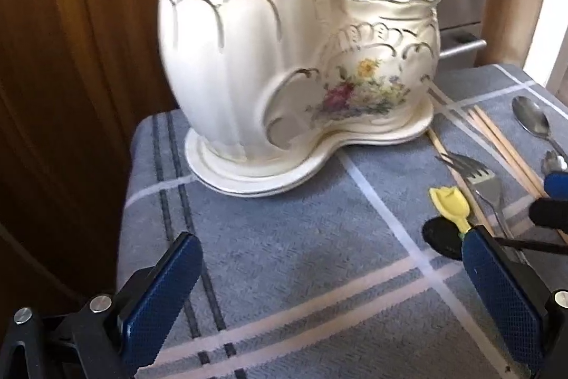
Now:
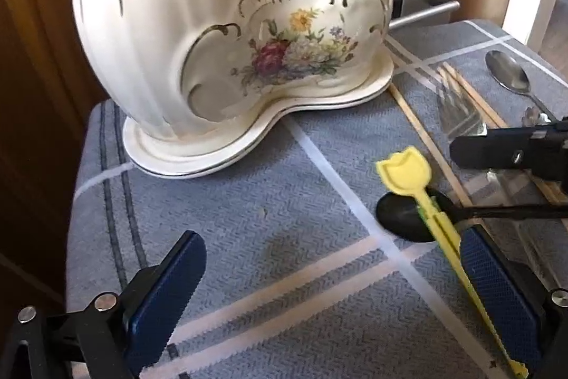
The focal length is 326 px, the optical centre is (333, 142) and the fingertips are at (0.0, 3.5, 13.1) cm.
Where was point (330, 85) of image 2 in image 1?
[380, 124]
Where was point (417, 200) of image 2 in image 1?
[458, 226]
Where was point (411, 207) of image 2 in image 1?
[451, 232]
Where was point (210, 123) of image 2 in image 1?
[279, 150]
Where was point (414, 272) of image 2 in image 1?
[445, 288]
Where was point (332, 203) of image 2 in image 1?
[378, 227]
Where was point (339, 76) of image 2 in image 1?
[390, 117]
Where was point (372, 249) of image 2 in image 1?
[411, 268]
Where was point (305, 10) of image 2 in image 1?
[371, 59]
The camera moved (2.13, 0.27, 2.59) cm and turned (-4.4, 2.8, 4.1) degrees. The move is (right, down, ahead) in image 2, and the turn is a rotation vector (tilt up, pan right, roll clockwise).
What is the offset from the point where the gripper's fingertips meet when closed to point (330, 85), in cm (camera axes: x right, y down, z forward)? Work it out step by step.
Same point in image 1: (380, 124)
Lens distortion: small
Corrected for the turn = (380, 124) rotated by (4.4, -2.8, -4.1) degrees = (362, 96)
Disparity in x = 362 - 330 = 32 px
Pixels from centre = 362 - 333 = 29 px
Depth = (focal length × move right - pixels from centre × move ahead) / disparity = (326 × 2.13 - 29 × 2.59) / 32 = (694.38 - 75.11) / 32 = 619.27 / 32 = 19.4 cm
Right of the camera = (x - centre x) × depth / focal length = (330 - 333) × 19.4 / 326 = -0.2 cm
Down from the camera = (y - centre y) × depth / focal length = (85 - 142) × 19.4 / 326 = -3.4 cm
From the fingertips = (right, down, depth) - fingertips = (-0.2, -3.4, 19.4) - (0.0, 3.5, 13.1) = (-0.2, -6.9, 6.3) cm
Between the fingers? no
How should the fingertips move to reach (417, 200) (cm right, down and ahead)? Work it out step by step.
Same point in image 1: (458, 226)
Lens distortion: too large to triangulate
Depth ≈ 15.5 cm
Right of the camera = (x - centre x) × depth / focal length = (417 - 333) × 15.5 / 326 = 4.0 cm
Down from the camera = (y - centre y) × depth / focal length = (200 - 142) × 15.5 / 326 = 2.8 cm
From the fingertips = (right, down, depth) - fingertips = (4.0, 2.8, 15.5) - (0.0, 3.5, 13.1) = (4.0, -0.7, 2.4) cm
Between the fingers? no
